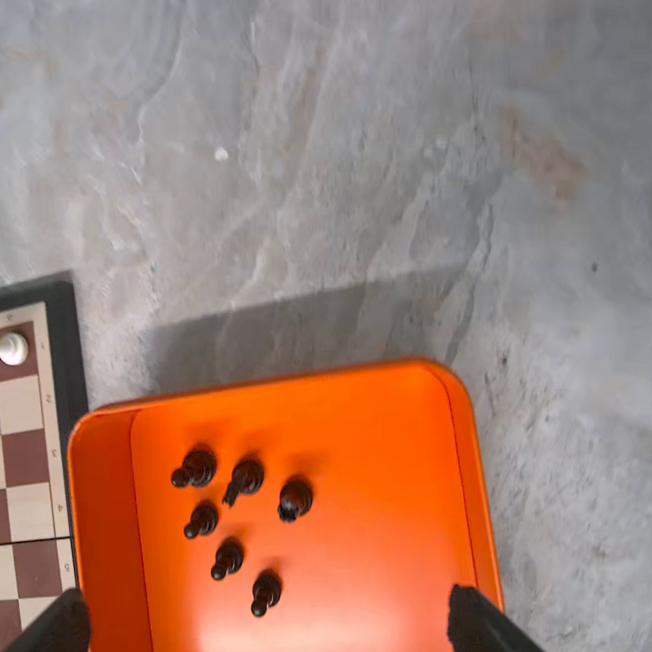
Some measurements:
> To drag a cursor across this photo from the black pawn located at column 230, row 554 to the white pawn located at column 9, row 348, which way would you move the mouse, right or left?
Left
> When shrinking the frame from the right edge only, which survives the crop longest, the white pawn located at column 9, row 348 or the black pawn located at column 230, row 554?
The white pawn
